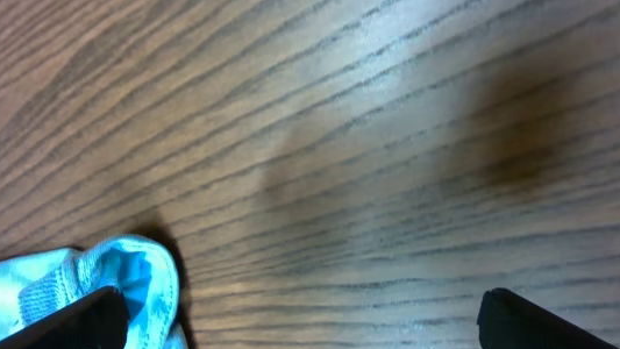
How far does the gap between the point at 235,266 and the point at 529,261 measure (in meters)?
0.11

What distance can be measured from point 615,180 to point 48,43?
0.731ft

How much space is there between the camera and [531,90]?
0.11m

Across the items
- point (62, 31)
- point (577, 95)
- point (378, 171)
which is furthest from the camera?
point (62, 31)

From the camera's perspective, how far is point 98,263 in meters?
0.17

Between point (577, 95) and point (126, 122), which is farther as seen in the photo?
point (126, 122)

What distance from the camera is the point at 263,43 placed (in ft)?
0.44

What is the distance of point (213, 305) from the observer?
17.8 cm

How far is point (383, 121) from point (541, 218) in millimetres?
59

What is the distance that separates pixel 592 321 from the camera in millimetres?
125

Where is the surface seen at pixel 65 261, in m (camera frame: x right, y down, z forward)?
(-0.124, 0.044, 0.188)

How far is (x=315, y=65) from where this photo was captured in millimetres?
130

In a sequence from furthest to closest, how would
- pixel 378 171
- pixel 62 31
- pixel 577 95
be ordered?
pixel 62 31, pixel 378 171, pixel 577 95

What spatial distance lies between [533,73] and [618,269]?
0.07 metres

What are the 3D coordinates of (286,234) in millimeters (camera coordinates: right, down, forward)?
(-9, 24, 153)

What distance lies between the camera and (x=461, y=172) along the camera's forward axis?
125 mm

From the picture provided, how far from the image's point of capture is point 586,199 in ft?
0.38

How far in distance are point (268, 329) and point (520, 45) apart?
0.484 feet

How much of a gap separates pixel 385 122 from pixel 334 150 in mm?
21

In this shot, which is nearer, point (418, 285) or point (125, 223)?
point (418, 285)

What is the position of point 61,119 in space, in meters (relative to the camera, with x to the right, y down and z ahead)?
(-0.119, -0.026, 0.176)

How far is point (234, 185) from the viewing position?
155mm
